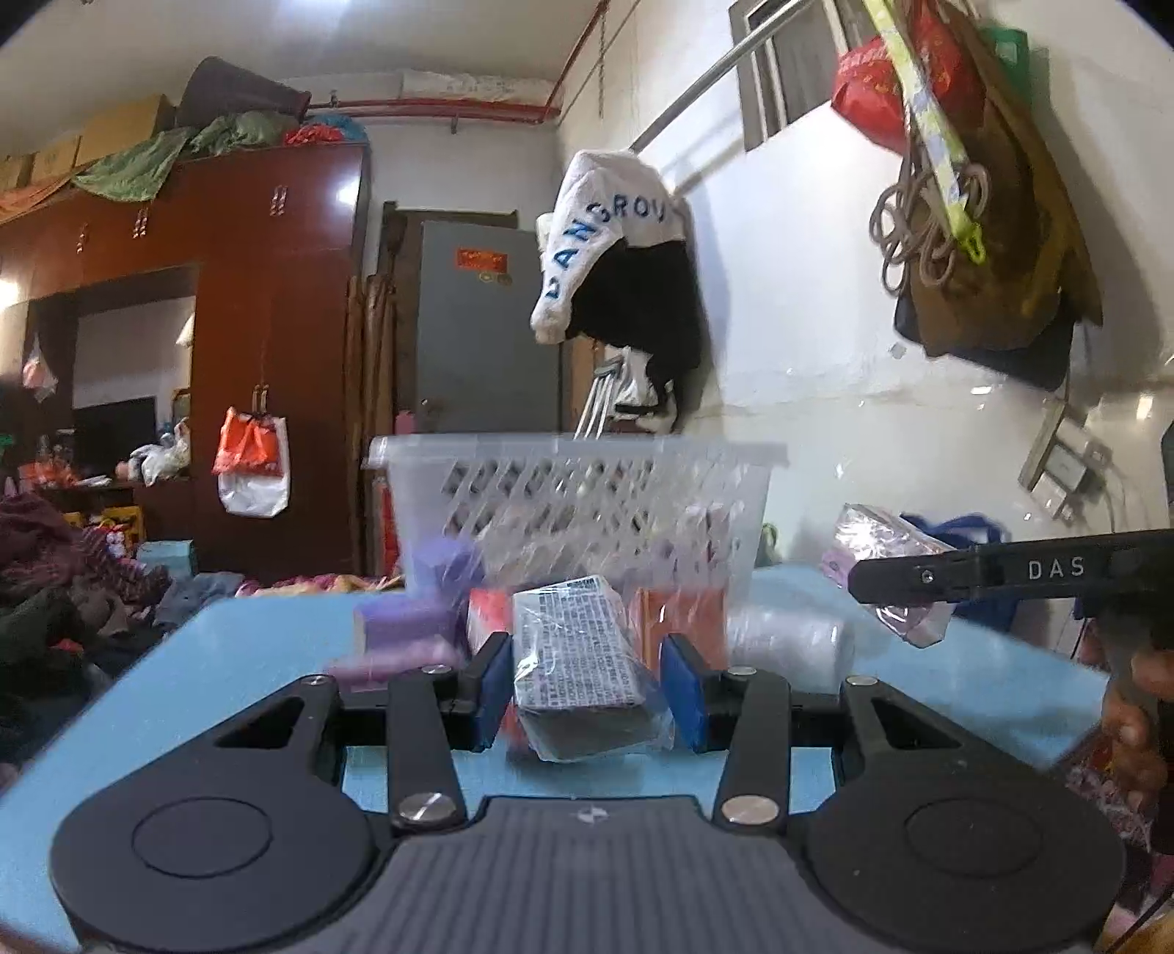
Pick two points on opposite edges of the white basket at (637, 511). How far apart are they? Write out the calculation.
Physical size ≈ 24.2 cm
Edge pixels: (394, 505), (761, 522)
Size in the image = √((761 − 394)² + (522 − 505)²) = 367 px
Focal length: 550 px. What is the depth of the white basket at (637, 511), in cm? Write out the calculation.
Distance from the camera = focal length × physical size ÷ size in the image = 550 × 24.2 ÷ 367 = 36.3 cm
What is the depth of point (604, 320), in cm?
133.1
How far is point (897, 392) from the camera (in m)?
0.818
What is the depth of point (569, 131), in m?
2.463
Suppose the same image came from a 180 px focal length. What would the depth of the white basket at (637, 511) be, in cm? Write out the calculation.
Distance from the camera = focal length × physical size ÷ size in the image = 180 × 24.2 ÷ 367 = 11.9 cm
